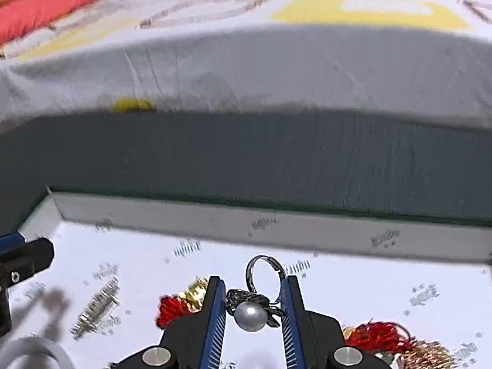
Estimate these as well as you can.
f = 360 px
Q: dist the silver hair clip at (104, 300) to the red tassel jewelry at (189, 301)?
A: 5.8 cm.
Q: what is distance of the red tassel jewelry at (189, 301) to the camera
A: 19.8 cm.
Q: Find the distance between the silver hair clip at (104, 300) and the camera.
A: 20.7 cm.
